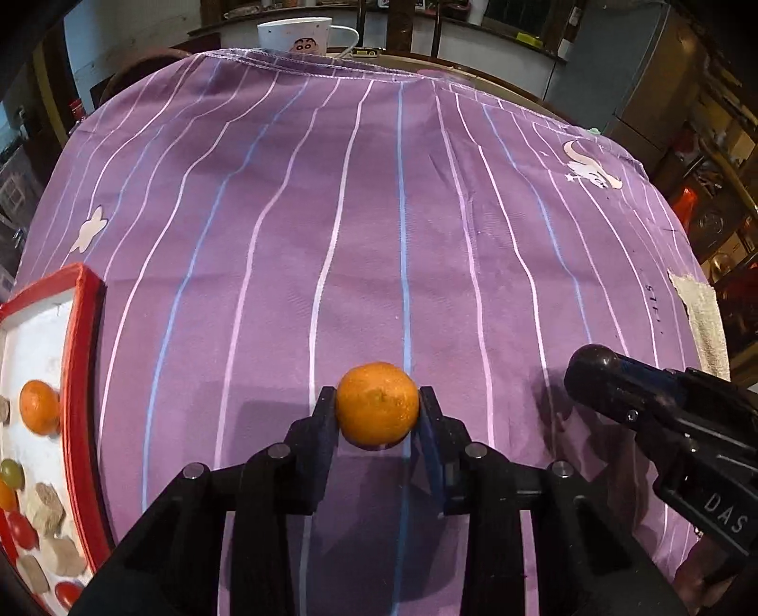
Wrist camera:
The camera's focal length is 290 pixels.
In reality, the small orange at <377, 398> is 3.2 cm wide.
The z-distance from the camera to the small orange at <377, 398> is 10.4 cm.
